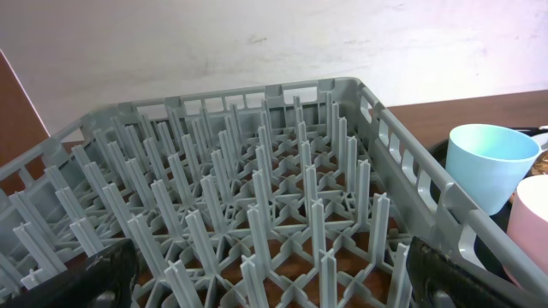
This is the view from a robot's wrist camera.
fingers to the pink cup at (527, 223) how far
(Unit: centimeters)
22.0 cm
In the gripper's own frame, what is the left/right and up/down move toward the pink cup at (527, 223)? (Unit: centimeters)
right 19.0 cm, then down 6.4 cm
